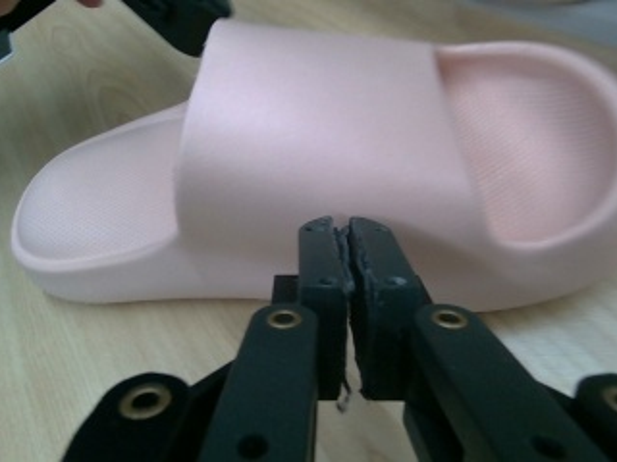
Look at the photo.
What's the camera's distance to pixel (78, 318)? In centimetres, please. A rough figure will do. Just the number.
19
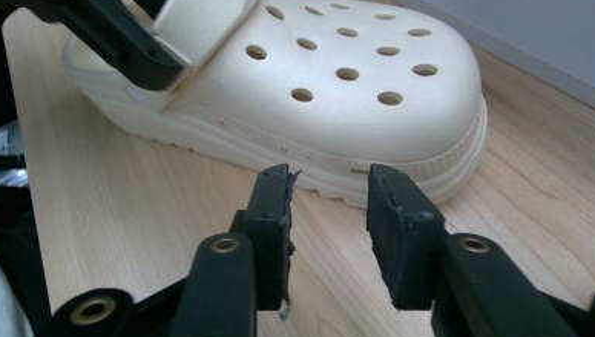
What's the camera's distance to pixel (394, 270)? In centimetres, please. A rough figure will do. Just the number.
8
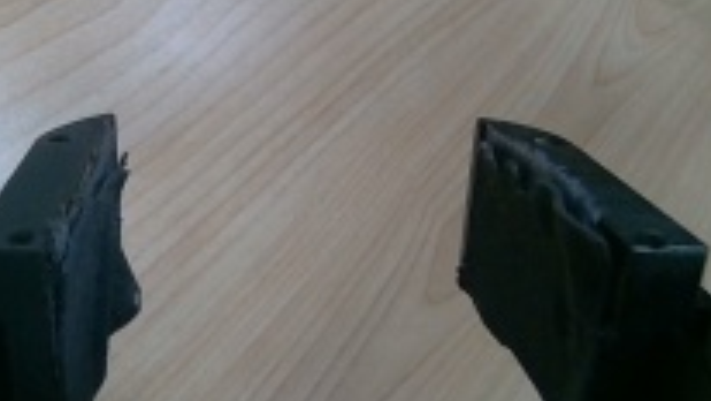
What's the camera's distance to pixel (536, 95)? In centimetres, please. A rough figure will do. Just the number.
28
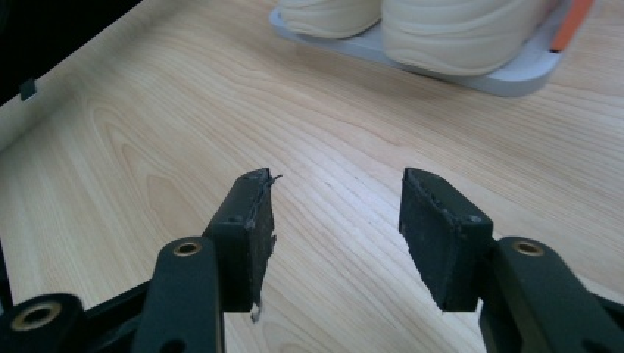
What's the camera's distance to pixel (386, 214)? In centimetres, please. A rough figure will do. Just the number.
18
